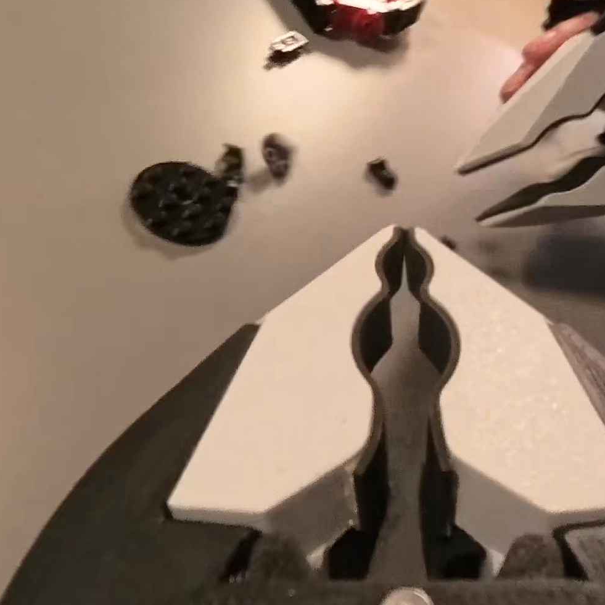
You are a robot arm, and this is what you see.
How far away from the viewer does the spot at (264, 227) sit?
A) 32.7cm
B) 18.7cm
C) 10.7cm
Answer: B
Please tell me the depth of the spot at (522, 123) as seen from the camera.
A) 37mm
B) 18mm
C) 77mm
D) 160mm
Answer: D
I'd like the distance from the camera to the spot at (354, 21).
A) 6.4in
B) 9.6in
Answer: B
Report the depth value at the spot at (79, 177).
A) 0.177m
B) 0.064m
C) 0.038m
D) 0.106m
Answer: A
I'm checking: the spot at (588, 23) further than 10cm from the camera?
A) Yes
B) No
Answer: A
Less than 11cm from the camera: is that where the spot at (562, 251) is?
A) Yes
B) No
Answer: B
